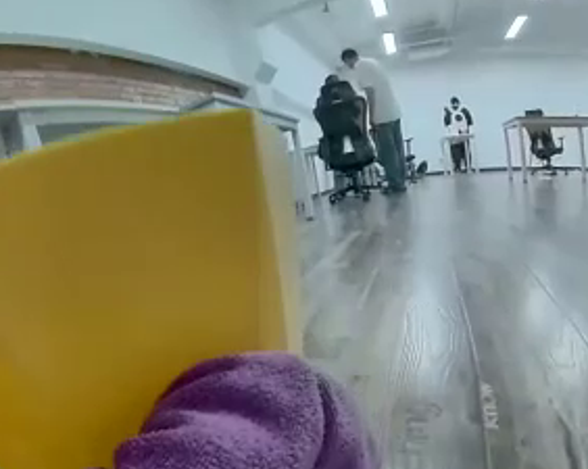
As the crow flies, the purple cloth at (x=222, y=445) to pixel (x=468, y=409) is 383 millimetres.
The purple cloth at (x=222, y=445) appears at a camera distance of 65 millimetres.
The range from the camera to pixel (x=15, y=69) is 1252 millimetres.
Between pixel (x=15, y=69) and pixel (x=451, y=422), the distance is 2118 millimetres.
Depth-wise, pixel (x=451, y=422) exceeds pixel (x=188, y=434) by 254 millimetres.
